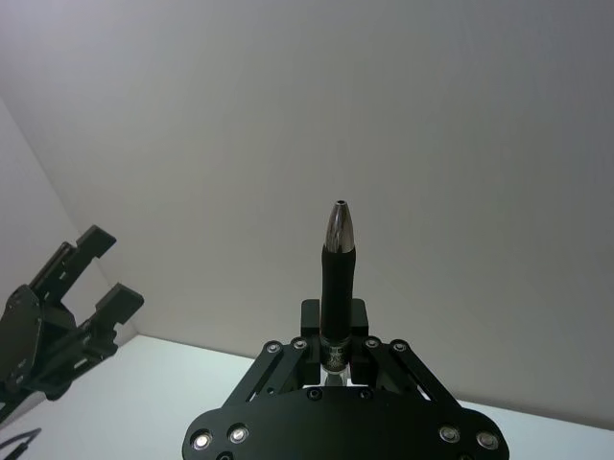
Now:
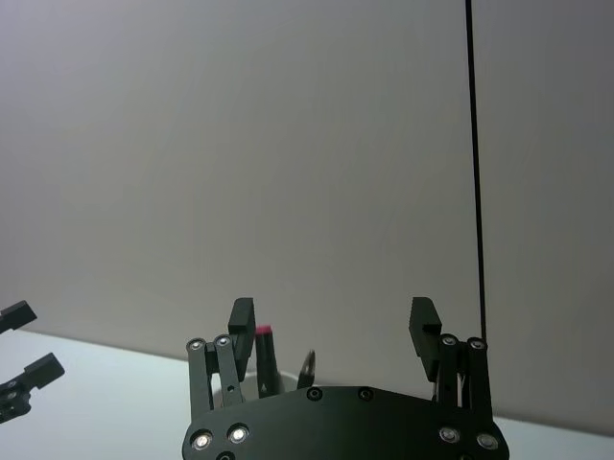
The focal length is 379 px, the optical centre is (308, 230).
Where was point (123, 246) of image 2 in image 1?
[226, 260]
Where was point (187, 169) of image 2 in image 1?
[273, 168]
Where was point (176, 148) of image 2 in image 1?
[256, 146]
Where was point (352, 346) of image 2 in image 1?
[515, 360]
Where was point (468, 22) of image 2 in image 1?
out of view
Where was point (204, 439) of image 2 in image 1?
on the gripper
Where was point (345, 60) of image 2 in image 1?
out of view
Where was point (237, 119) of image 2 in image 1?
[318, 96]
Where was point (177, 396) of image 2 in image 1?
hidden
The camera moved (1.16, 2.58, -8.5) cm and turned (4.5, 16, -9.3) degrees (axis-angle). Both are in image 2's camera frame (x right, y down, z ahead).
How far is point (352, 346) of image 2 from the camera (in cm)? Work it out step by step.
Same point in image 1: (515, 360)
Lens distortion: small
Corrected for the turn = (515, 360) rotated by (-4.5, -16, 9.3) degrees = (374, 402)
Parallax in y = 402 - 346 = 56 px
Pixels from centre = 402 - 230 = 172 px
Depth = (focal length * move down - pixels from centre * move ahead) / parallax = (379 * 2.58 - 172 * (-8.5)) / 56 = (977.82 - (-1462)) / 56 = 2439.82 / 56 = 43.6 cm
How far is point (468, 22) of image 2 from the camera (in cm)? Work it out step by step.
Same point in image 1: out of view, so can't triangulate
Depth by eye ≈ 29.5 cm
